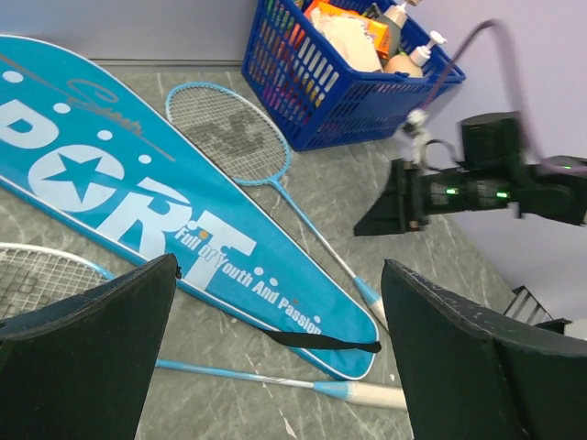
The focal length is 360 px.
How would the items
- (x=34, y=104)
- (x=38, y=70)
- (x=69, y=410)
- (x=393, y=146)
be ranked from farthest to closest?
(x=393, y=146), (x=38, y=70), (x=34, y=104), (x=69, y=410)

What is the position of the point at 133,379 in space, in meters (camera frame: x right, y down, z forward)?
(-0.049, 0.049, 0.110)

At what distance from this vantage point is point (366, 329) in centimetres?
50.0

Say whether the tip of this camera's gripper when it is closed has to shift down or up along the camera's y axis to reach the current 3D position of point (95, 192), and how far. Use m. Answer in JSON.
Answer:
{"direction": "up", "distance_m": 0.054}

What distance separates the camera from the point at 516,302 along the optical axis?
0.755m

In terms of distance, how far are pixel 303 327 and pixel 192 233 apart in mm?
186

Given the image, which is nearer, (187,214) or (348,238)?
(187,214)

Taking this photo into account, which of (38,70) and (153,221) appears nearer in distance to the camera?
(153,221)

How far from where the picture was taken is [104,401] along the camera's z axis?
9.3cm

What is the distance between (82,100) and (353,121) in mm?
448

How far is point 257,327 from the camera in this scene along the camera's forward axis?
44.5 cm

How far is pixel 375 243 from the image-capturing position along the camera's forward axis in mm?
652

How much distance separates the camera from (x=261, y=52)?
2.215ft

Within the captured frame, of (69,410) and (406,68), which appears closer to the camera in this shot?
(69,410)

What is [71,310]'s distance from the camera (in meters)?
0.087

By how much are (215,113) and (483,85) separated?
0.555m

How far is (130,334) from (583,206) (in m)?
0.466

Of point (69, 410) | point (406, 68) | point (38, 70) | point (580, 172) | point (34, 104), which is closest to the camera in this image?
point (69, 410)

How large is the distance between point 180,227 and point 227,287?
9.8cm

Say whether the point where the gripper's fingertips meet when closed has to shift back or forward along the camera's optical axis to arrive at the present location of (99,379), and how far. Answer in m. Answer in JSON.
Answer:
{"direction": "back", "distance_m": 0.059}

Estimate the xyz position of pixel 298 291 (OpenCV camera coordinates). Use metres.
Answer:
(0.008, 0.093, 0.479)

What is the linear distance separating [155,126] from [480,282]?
67.9cm

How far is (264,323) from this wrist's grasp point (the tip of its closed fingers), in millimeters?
310

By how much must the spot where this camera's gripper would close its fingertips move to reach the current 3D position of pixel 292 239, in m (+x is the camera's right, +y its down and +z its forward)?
(0.006, 0.007, 0.367)

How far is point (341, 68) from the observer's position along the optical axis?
52.8 cm

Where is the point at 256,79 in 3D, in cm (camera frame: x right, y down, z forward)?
(-7.2, -28.7, 71.6)

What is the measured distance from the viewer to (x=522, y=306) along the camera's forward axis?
0.753 meters
